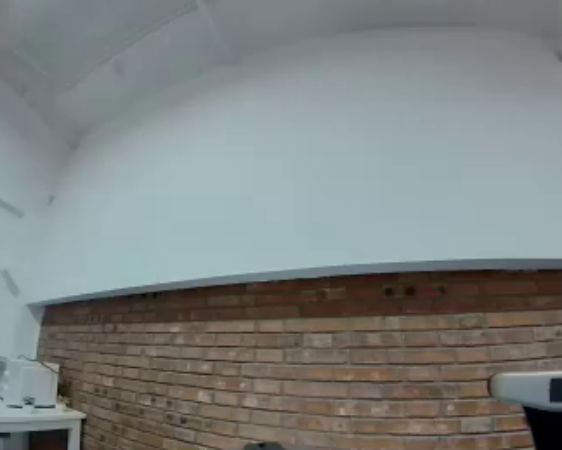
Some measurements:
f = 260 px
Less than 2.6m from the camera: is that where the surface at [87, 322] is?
yes

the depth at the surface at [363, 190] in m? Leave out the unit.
0.97

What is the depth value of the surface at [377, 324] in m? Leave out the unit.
0.84

